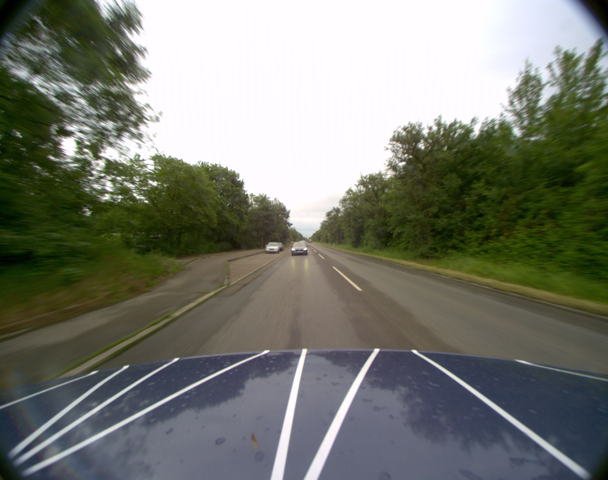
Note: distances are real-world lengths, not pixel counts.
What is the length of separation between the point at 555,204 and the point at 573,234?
6.80 feet

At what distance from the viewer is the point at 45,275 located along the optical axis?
514 cm

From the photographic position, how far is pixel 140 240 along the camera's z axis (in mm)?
21134

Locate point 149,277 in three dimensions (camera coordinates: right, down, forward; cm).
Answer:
(-515, 116, 703)

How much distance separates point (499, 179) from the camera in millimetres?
12463

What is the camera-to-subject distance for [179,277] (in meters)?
9.33

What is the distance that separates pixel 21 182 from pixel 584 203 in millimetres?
19854

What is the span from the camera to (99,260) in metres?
6.25

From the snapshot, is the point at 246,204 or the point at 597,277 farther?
the point at 246,204

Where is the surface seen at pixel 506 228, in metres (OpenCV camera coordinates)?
(10.49, -0.71, 11.12)

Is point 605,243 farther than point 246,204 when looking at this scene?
No

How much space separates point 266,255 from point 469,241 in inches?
725

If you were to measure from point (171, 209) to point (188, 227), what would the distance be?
365 cm

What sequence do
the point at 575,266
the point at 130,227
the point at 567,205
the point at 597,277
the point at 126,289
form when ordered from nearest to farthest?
the point at 126,289 → the point at 597,277 → the point at 575,266 → the point at 567,205 → the point at 130,227

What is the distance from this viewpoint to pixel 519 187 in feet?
33.6

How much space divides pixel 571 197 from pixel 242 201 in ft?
128

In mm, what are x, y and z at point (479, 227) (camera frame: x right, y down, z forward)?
(10260, -889, 12558)

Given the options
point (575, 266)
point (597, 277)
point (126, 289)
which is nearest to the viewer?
point (126, 289)

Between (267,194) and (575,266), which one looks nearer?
(575,266)

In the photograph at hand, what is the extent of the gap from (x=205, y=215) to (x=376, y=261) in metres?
19.6

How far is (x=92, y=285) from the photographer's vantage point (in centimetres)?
540

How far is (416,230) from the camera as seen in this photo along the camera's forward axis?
16.0 m

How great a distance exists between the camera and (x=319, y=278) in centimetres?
941
